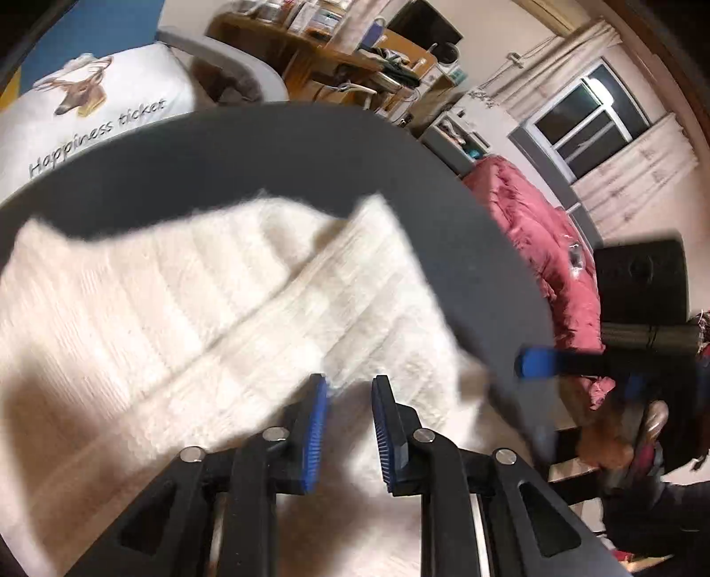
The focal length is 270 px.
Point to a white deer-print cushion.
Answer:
(89, 120)

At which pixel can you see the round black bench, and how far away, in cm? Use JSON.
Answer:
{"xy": [275, 147], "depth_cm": 20.8}

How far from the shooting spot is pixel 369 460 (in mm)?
109

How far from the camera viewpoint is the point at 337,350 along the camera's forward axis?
12.7 cm

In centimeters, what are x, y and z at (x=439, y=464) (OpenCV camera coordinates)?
(2.5, 4.3, 6.4)

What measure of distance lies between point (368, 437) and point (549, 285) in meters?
0.941

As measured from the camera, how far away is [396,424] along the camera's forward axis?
0.085m

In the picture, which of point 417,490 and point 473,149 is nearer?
point 417,490

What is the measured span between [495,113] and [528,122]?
0.360 meters

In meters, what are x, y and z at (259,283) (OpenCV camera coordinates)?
(-0.043, -0.013, 0.127)

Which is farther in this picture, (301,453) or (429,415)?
(429,415)

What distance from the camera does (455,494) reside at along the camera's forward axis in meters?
0.052

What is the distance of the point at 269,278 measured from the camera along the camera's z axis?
0.430ft

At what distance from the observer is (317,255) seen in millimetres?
146

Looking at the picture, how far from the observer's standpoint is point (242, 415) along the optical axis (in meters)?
0.094

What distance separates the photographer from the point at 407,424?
3.42 inches

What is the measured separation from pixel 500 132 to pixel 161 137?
8.997 feet

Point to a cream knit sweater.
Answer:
(187, 302)

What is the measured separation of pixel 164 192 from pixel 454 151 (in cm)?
246.8

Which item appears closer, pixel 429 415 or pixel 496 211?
pixel 429 415
